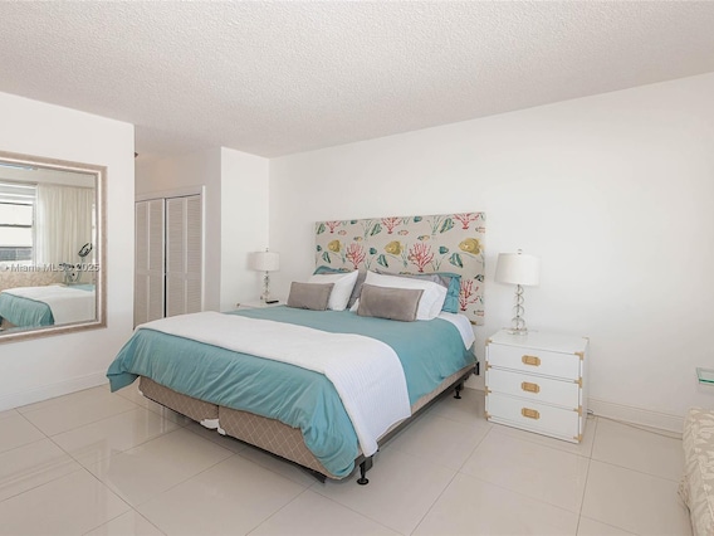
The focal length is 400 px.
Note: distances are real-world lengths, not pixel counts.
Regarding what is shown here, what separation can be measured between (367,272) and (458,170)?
1257 millimetres

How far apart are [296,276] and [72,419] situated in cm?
264

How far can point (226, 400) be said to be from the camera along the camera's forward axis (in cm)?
221

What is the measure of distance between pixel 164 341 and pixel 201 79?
180 centimetres

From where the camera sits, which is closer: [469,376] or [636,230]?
[636,230]

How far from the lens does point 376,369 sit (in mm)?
2178

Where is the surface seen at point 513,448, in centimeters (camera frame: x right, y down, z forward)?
(99, 115, 259)

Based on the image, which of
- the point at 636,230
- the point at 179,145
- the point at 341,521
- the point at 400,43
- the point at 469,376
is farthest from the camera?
the point at 179,145

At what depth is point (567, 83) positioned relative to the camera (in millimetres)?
2850

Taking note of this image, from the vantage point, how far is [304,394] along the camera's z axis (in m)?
1.92

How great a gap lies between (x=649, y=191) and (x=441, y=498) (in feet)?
8.25

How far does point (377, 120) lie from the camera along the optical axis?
3605 millimetres

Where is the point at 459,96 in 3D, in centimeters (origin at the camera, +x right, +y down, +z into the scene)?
(77, -130, 305)

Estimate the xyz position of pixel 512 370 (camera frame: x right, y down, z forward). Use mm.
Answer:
(1091, 723, 2865)

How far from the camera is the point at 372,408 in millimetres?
2075

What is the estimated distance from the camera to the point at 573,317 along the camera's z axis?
3183mm

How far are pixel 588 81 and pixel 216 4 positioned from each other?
96.2 inches

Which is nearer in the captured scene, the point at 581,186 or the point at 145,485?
the point at 145,485

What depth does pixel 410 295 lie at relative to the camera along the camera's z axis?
3206 millimetres

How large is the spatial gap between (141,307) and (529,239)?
501 cm

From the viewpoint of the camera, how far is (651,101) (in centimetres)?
290

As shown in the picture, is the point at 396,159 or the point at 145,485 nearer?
the point at 145,485

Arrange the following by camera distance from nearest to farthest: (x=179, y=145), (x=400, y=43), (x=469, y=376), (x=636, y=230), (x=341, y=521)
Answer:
(x=341, y=521)
(x=400, y=43)
(x=636, y=230)
(x=469, y=376)
(x=179, y=145)
